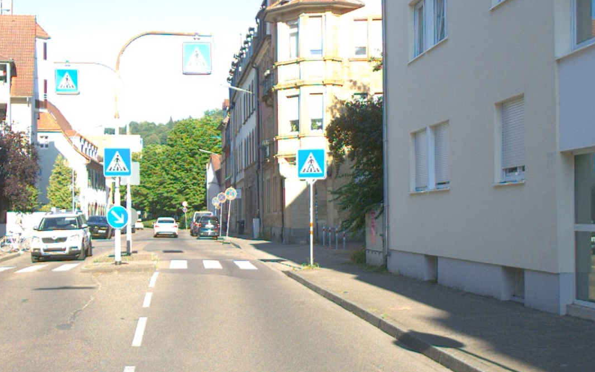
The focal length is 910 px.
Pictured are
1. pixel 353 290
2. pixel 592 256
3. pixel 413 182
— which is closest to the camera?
pixel 592 256

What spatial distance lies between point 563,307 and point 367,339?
318cm

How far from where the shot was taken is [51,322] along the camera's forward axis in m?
12.8

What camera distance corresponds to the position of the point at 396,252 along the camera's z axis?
2189 centimetres

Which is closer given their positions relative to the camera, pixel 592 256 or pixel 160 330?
pixel 160 330

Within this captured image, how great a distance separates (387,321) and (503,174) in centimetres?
405

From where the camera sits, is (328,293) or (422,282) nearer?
(328,293)

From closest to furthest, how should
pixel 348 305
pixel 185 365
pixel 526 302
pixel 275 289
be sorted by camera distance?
1. pixel 185 365
2. pixel 526 302
3. pixel 348 305
4. pixel 275 289

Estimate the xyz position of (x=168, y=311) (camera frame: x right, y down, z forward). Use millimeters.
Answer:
(-2022, 1888, 14119)

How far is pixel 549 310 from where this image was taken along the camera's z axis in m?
13.2

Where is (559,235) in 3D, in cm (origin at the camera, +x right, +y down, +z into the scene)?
(365, 66, 1286)

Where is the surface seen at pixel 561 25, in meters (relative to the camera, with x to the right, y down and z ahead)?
(3.66, -2.13, 12.94)

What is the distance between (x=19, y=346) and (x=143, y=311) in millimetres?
3969

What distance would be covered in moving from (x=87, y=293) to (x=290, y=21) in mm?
27768

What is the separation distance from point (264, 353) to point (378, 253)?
48.0ft

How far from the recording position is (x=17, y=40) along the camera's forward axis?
67.4 meters

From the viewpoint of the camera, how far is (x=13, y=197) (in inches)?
2293

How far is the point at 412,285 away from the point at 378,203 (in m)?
6.00

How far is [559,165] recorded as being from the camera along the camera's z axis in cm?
1289

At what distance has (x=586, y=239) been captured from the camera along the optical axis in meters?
12.9

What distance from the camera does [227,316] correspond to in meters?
13.6

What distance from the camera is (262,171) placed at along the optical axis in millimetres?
55172

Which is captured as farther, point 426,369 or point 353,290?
point 353,290
